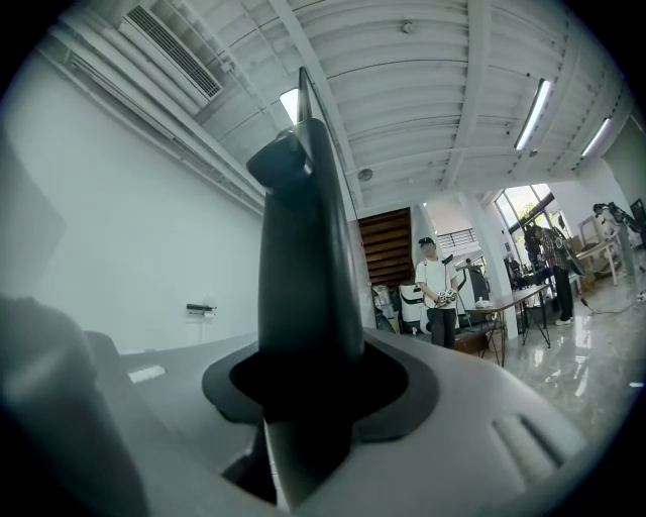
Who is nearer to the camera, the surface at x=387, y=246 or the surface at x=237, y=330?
The surface at x=237, y=330.

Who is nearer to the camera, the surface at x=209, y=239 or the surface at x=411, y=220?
The surface at x=209, y=239.

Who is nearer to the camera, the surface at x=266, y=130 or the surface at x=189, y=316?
The surface at x=189, y=316.

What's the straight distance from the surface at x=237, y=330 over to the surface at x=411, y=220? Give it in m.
3.40 meters.

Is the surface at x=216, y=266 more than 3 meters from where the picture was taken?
Nope.

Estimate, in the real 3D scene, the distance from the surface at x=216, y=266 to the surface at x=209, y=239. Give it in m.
0.30 meters.

